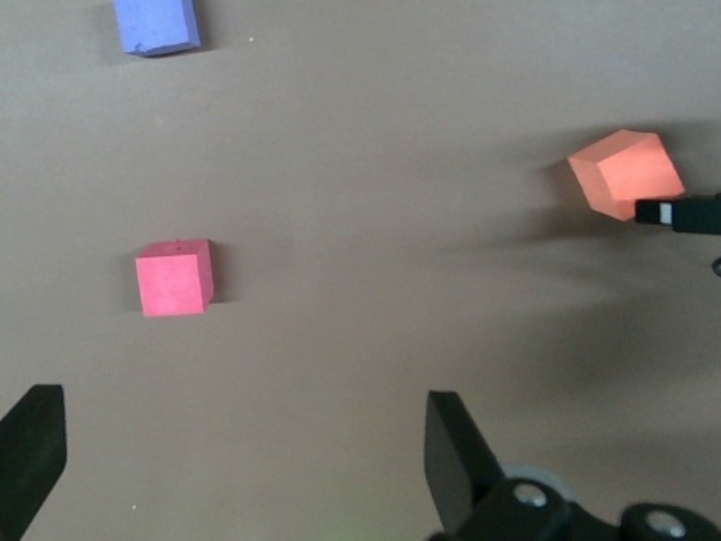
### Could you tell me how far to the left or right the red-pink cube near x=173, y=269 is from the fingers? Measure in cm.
left 9.7

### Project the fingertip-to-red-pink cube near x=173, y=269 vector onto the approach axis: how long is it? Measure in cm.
41.6

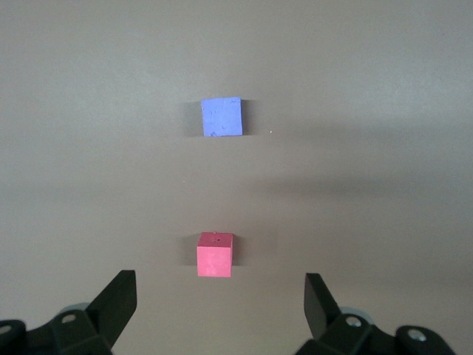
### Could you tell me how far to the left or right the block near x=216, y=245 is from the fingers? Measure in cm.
left 3.0

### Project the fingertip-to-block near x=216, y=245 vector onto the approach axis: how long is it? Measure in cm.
33.8

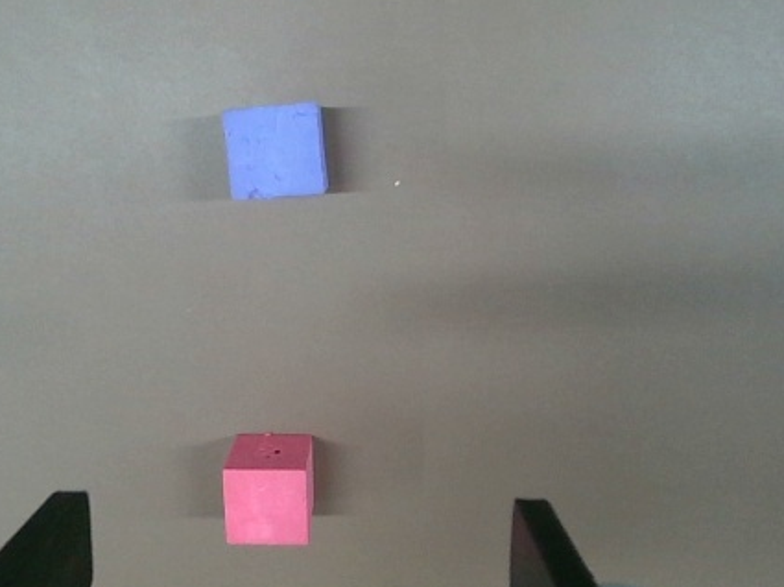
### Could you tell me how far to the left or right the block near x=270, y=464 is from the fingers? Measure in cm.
left 4.6

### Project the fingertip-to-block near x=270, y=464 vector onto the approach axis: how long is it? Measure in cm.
34.3

